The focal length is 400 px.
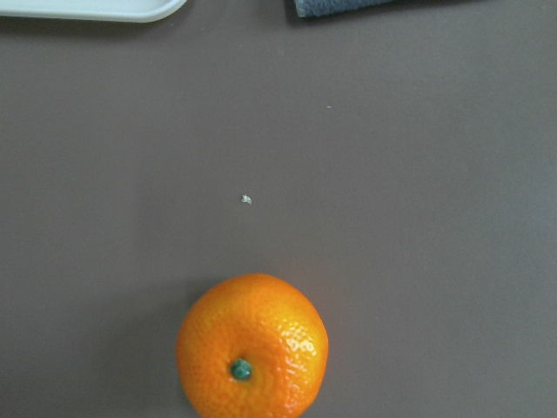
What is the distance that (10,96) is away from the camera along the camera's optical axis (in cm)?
25.9

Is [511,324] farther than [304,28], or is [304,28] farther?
[304,28]

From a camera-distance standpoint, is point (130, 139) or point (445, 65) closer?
point (445, 65)

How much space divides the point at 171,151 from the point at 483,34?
0.624 ft

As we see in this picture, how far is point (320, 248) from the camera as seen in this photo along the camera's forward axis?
0.741ft

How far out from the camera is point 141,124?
0.25 meters

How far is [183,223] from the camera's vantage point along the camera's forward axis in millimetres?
237

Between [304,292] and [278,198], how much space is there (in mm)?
55

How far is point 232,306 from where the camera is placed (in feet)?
0.59

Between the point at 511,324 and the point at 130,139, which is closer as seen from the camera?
the point at 511,324

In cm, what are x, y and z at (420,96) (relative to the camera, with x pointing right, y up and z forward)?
(7.9, 6.2, 22.5)

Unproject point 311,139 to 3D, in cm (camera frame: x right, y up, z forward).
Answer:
(1.8, 3.9, 23.1)

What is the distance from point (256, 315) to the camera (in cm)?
17.6

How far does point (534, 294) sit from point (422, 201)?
0.07 metres

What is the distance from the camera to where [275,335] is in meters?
0.17

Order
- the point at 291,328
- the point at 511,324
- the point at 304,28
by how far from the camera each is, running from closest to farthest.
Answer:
the point at 291,328 → the point at 511,324 → the point at 304,28

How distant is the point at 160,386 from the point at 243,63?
195 millimetres

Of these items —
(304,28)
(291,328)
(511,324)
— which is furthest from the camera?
(304,28)

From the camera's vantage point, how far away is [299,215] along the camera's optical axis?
0.23 meters

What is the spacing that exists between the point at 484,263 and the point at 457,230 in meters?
0.02

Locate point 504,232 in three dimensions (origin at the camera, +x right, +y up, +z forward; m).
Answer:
(0.120, -0.013, 0.214)

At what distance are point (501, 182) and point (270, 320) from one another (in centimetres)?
14.5

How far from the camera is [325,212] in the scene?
0.23 meters
